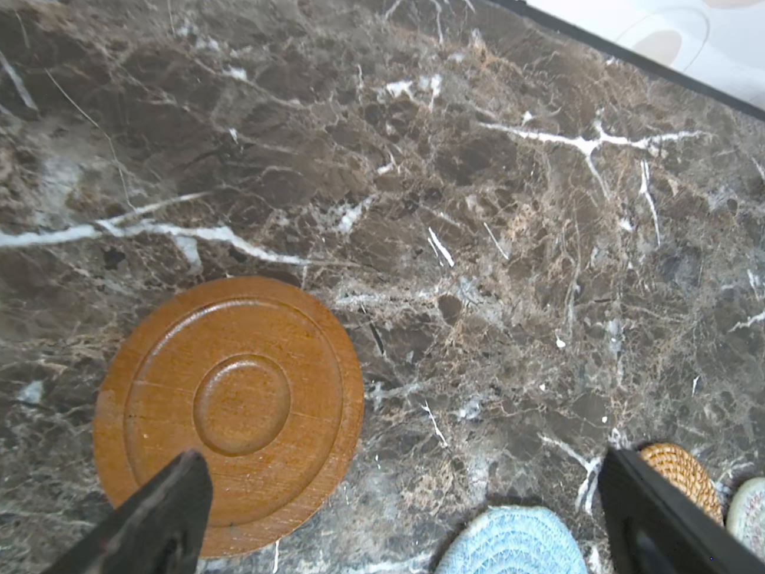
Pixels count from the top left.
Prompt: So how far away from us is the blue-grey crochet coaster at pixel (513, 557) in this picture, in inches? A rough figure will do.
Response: 8

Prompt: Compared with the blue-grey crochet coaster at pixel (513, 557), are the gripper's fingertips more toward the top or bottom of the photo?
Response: top

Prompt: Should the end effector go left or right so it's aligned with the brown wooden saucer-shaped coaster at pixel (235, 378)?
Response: left

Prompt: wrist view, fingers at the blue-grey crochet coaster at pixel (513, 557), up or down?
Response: down

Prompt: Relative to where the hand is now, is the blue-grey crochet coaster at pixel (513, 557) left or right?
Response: right

